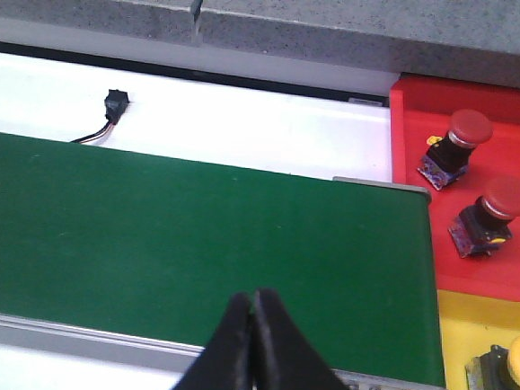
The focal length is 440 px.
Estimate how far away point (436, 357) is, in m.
0.281
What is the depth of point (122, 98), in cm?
48.4
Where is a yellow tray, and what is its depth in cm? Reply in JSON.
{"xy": [477, 323], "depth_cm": 36.2}
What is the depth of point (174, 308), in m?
0.292
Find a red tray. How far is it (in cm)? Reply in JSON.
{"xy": [423, 102], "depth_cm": 49.3}
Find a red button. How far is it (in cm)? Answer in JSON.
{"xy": [471, 125], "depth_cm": 38.9}
